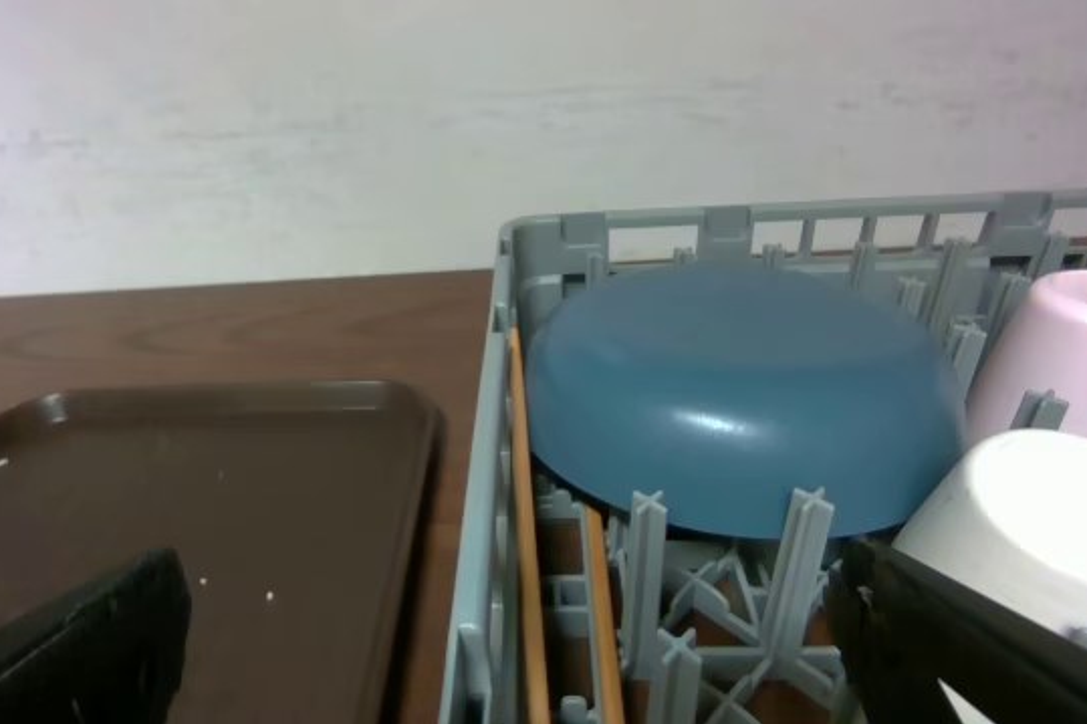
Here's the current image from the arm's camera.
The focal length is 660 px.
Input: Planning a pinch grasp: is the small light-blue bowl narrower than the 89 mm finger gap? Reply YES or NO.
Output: NO
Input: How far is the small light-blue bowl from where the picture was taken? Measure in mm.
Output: 242 mm
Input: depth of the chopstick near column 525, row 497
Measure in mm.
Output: 261 mm
